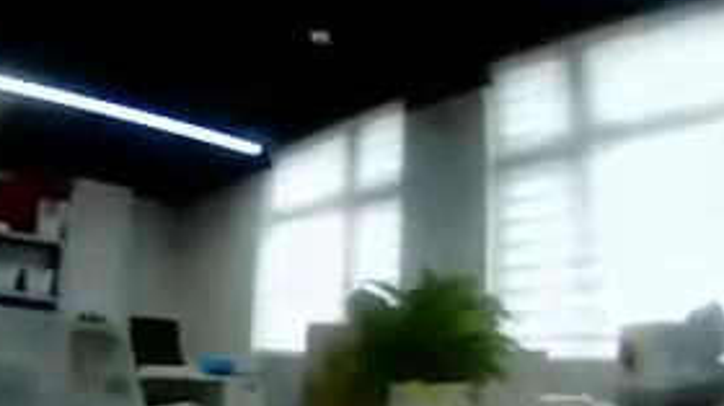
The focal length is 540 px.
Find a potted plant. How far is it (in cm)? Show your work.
Position in the image: (425, 342)
Endpoints: (369, 399), (479, 289)
Apparent size = √((479 − 369)² + (399 − 289)²) = 156 px
Actual size ≈ 33.0 cm
Distance from the camera = focal length × actual size ÷ apparent size = 540 × 33.0 ÷ 156 = 114.2 cm
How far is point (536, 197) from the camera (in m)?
2.792
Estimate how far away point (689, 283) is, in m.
2.125
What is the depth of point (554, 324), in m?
2.614
